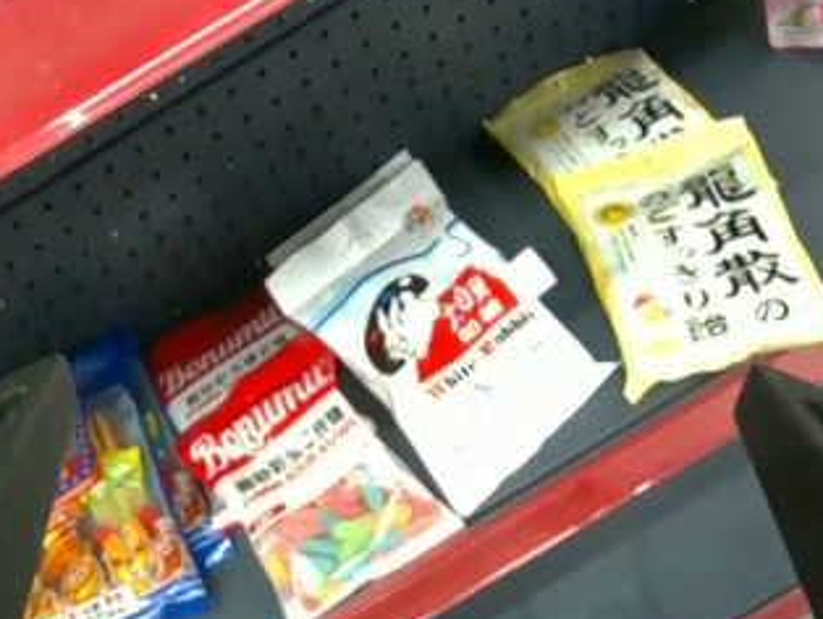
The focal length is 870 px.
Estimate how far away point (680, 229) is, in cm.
57.1
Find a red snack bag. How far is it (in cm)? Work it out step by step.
Location: (292, 462)
Opposite edges: (234, 388), (377, 576)
Size in pixels = √((377 − 234)² + (576 − 388)²) = 236 px
Real size ≈ 16.2 cm
Distance = focal length × real size ÷ size in pixels = 870 × 16.2 ÷ 236 = 59.7 cm
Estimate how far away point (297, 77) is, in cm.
59.8
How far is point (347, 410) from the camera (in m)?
0.56
